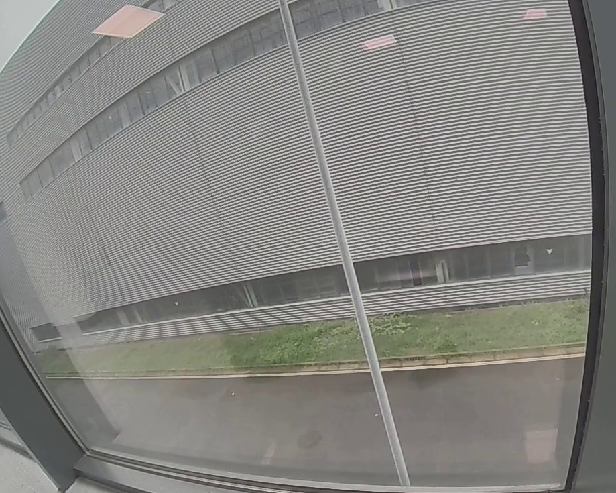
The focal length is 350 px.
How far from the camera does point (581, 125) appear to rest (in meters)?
0.289

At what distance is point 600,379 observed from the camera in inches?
12.03

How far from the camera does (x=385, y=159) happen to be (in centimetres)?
38.8

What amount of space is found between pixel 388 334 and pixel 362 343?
0.041 m

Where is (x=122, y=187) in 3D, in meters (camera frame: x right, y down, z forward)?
(-0.299, -0.102, 0.550)

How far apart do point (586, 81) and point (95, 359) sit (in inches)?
39.06

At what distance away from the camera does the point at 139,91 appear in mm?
485

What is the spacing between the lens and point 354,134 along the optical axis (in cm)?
39.3

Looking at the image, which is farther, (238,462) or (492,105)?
(238,462)

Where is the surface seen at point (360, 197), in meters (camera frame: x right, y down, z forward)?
(0.060, -0.058, 0.411)

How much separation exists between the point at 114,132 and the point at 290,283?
0.366 meters

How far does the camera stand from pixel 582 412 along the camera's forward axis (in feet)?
1.137

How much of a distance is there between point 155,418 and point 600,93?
95.6cm

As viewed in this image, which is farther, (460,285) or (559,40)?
(460,285)

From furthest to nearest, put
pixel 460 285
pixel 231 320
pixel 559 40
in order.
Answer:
pixel 231 320
pixel 460 285
pixel 559 40

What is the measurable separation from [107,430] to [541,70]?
3.897 ft

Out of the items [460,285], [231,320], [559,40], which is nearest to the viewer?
[559,40]

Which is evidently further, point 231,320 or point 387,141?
point 231,320

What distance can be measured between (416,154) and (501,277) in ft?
0.565

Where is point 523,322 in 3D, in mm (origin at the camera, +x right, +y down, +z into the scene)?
(263, 84, 366)

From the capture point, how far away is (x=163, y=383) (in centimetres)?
66.7

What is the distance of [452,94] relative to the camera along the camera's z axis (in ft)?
1.116

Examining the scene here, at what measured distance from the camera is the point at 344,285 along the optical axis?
451mm
